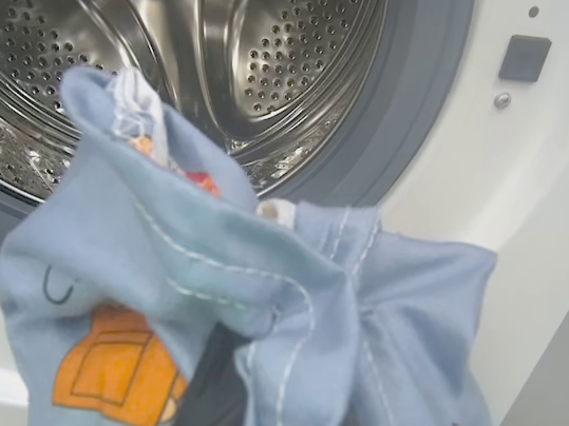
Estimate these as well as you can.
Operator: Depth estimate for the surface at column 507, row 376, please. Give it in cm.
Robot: 37.3 centimeters
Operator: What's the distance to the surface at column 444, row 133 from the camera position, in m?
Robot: 0.273 meters
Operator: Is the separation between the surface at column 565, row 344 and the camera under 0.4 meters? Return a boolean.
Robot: false
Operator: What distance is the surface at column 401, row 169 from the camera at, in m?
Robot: 0.281 meters
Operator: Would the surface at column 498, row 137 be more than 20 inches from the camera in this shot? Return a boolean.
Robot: false
